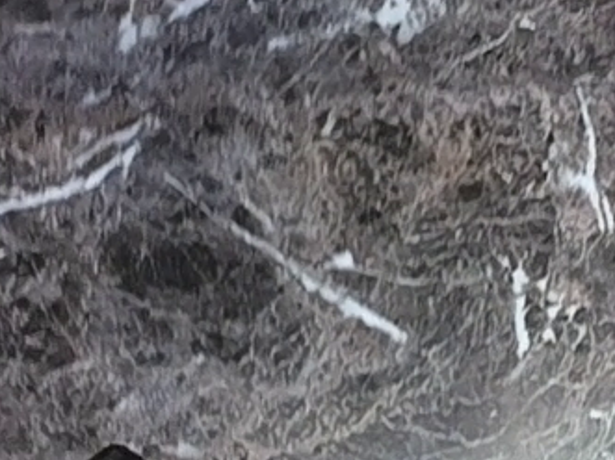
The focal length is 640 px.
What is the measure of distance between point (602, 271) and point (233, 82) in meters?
0.187

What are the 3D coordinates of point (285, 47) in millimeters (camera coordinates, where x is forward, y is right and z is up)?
(258, -10, 76)

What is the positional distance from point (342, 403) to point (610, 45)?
21.5 centimetres

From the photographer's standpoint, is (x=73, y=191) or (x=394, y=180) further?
(x=394, y=180)

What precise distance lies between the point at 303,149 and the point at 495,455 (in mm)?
156

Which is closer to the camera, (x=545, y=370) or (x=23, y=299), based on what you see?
(x=23, y=299)

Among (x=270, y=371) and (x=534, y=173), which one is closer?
(x=270, y=371)

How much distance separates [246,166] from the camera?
252mm

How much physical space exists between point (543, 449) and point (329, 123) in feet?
0.570

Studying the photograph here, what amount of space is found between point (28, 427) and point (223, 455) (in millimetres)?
78

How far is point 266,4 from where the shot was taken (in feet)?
0.845

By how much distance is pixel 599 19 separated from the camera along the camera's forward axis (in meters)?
0.285

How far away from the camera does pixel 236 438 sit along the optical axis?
0.802 ft

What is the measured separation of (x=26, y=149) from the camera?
9.38 inches

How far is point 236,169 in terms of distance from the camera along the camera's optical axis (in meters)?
0.251

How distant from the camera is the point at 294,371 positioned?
0.250 meters

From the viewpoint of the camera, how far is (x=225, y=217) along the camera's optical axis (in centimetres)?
25.0

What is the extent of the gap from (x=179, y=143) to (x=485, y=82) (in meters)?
0.137

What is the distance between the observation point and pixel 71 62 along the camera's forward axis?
0.796 feet

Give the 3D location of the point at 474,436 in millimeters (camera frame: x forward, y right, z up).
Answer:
(260, 69, -91)

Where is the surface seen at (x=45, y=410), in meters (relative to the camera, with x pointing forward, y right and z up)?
(0.233, -0.104, -0.073)
